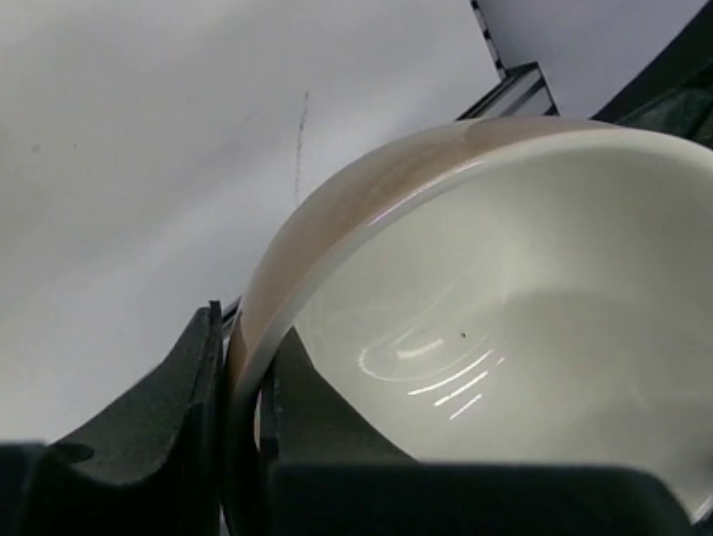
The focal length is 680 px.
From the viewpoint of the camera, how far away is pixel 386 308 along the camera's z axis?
179mm

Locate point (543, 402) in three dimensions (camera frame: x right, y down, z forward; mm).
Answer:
(46, 33, 178)

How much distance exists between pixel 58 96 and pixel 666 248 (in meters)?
0.31

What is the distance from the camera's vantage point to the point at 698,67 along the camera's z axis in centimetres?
19.0

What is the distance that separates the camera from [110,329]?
365mm

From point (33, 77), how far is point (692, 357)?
323mm

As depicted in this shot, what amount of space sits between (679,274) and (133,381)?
0.30 meters

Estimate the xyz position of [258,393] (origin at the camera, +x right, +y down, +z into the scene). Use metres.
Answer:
(-0.014, 0.018, 0.100)

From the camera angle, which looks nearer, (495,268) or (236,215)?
(495,268)

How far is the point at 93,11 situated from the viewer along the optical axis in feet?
1.18

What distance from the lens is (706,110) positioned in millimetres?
198

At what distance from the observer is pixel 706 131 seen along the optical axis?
203mm

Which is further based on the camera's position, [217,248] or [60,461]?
[217,248]

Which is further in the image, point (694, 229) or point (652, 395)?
point (652, 395)

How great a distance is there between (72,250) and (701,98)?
29.3 cm

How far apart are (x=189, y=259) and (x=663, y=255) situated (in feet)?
0.98

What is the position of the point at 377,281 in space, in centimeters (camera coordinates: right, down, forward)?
(0.5, 0.3, 17.4)

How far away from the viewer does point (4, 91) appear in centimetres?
32.6

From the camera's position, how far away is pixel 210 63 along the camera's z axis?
1.351 ft

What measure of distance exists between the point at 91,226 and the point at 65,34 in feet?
0.34

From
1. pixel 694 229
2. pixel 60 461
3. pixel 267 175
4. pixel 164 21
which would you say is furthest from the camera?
pixel 267 175

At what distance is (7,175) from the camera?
0.33 m

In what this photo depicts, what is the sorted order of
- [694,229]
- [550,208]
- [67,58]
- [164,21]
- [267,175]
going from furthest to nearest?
[267,175]
[164,21]
[67,58]
[550,208]
[694,229]
